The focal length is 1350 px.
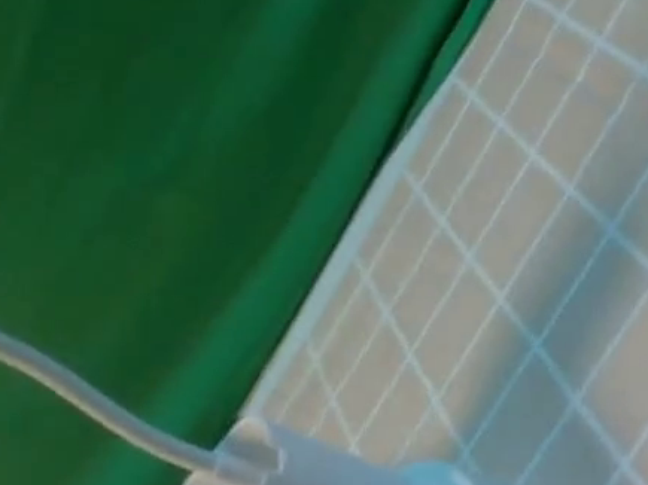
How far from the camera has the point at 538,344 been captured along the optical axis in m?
0.484

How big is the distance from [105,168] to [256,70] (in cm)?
8.7

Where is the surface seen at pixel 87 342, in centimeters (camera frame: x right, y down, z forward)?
(-12.0, 5.1, 67.6)

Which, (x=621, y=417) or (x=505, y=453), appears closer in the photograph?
(x=621, y=417)

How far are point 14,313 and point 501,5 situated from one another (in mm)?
277

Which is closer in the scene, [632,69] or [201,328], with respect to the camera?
[632,69]

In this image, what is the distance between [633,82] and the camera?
502 millimetres

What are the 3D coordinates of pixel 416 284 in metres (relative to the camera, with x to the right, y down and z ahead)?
(0.040, 0.019, 0.587)

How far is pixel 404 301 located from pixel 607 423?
172 mm

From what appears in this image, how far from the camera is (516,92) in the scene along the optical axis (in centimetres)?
57.7

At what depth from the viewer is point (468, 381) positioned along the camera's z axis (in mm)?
515

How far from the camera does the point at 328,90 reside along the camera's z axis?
65.3cm

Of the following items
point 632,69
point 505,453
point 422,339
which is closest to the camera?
point 505,453

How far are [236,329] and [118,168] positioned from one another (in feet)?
0.332

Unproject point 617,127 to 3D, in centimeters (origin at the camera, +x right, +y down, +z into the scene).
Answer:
(10.6, -4.1, 49.8)

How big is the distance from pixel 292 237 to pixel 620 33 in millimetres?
208

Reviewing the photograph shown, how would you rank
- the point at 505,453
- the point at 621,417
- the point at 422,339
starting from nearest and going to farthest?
1. the point at 621,417
2. the point at 505,453
3. the point at 422,339

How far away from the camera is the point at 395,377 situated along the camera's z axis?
0.569m

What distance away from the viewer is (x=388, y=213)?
643 mm

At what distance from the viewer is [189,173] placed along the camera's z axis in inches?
25.80

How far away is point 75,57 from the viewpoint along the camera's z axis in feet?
2.065

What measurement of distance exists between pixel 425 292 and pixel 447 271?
15 mm

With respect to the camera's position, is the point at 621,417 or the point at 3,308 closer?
the point at 621,417
